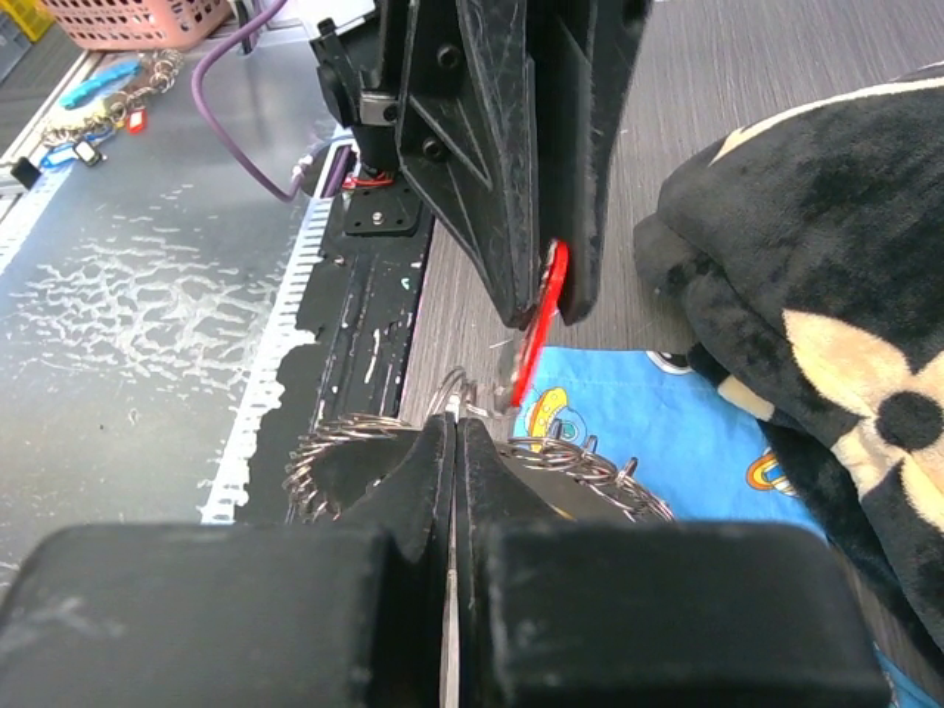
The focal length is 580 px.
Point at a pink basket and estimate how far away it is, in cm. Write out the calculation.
Pixel: (115, 25)
Edge pixels: (59, 25), (220, 25)
Apparent size = 220 - 59 = 161 px
True size ≈ 22.8 cm
Depth = focal length × true size / apparent size = 580 × 22.8 / 161 = 82.1 cm
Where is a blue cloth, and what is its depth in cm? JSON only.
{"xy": [654, 412], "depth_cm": 38.7}
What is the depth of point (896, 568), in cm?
24.1
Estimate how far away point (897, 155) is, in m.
0.249
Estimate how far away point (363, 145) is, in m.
0.533
